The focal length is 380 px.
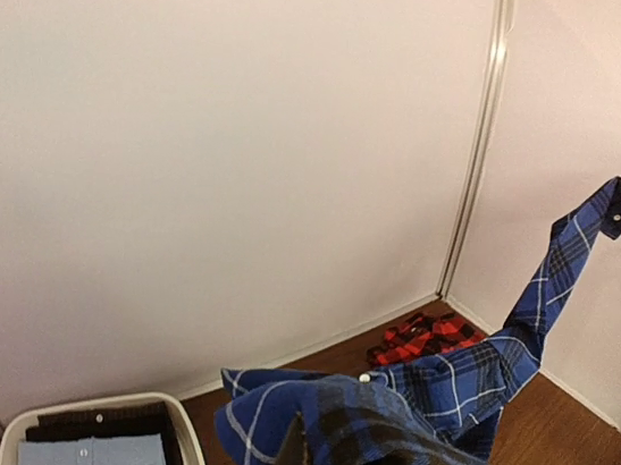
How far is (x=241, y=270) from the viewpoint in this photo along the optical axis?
0.686 meters

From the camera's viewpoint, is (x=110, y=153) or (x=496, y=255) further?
(x=496, y=255)

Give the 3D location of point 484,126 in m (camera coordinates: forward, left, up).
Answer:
(0.882, -0.443, 0.271)

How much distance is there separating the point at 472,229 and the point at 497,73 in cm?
43.1

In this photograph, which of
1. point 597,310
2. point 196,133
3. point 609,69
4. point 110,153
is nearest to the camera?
point 110,153

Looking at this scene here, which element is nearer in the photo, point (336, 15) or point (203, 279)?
point (336, 15)

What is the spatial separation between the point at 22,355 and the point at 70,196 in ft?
0.994

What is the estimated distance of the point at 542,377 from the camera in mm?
779

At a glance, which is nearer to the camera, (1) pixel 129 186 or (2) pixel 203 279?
(1) pixel 129 186

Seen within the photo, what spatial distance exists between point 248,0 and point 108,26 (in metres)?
0.202

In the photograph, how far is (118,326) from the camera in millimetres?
590

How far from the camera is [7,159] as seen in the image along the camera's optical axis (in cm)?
39.4

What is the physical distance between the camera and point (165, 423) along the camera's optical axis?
1.902ft

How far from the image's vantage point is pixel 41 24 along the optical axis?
13.67 inches

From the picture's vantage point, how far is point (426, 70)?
2.364ft

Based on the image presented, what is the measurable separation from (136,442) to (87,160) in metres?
0.462

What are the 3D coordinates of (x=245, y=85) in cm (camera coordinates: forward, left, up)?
(54.3, 9.8, 22.2)

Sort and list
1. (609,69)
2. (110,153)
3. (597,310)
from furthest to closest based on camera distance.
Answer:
(597,310) > (609,69) > (110,153)

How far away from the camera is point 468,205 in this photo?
3.223ft

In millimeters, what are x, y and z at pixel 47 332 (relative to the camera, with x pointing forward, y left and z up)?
(517, 437, -166)

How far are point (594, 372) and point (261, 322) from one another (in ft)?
2.661

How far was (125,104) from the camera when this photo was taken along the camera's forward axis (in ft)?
1.509

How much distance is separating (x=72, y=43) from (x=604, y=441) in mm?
1210
